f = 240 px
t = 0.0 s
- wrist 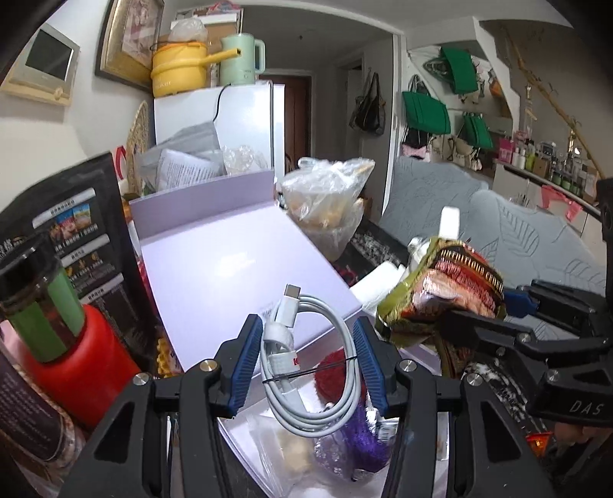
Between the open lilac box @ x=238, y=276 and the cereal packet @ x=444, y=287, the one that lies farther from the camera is the open lilac box.
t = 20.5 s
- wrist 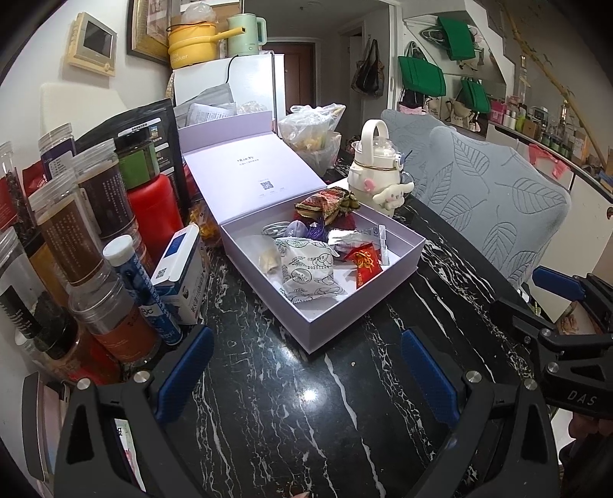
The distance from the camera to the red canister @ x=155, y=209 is 26.8 centimeters.
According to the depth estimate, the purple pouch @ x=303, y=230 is 32.4 centimeters from the camera.
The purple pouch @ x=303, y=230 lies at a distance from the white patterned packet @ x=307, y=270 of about 7.8 centimeters.
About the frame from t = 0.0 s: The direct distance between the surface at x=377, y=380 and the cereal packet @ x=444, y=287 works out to 6.0 centimeters.
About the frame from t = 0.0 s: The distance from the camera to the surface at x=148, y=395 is 5.4 centimeters.
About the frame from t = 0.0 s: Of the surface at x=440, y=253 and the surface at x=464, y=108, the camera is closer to the surface at x=440, y=253.
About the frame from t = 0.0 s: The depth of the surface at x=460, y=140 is 173.1 centimeters.
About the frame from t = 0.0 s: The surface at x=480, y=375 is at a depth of 6.0 centimeters.
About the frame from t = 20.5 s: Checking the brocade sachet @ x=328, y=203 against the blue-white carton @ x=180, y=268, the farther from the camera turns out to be the brocade sachet.
